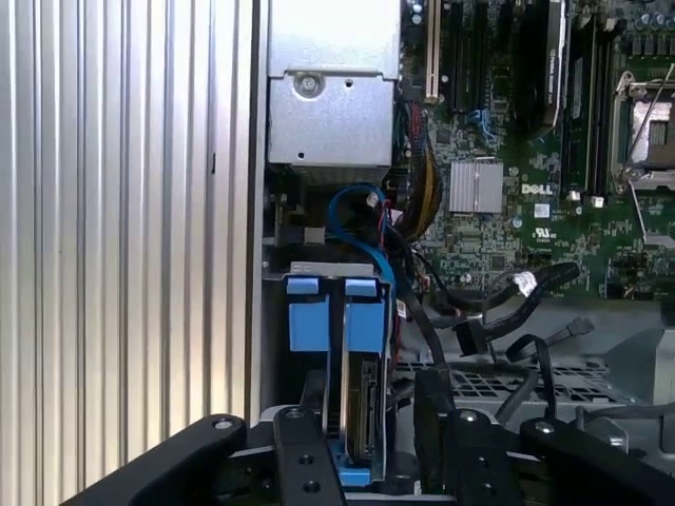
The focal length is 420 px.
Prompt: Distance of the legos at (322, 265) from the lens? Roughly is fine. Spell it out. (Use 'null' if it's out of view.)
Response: null

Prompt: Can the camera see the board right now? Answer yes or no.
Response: Yes

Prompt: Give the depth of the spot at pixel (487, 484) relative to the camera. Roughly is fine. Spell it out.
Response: Seventy-nine millimetres

